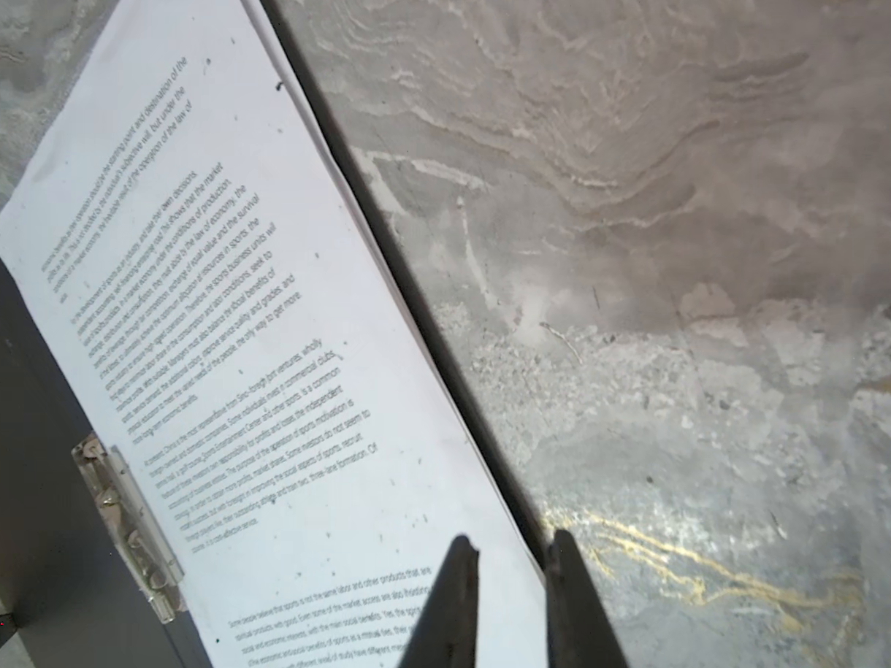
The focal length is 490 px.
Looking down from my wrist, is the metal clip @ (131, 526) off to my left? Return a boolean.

True

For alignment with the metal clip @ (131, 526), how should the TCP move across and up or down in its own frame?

19.2cm left, then 13.3cm down.

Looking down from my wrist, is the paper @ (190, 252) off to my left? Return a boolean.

True

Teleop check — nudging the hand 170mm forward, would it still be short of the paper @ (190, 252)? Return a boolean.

False

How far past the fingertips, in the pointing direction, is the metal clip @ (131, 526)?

About 11.4cm.

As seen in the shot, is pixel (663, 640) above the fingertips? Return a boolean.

False.

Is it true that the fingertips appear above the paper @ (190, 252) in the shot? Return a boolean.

False.

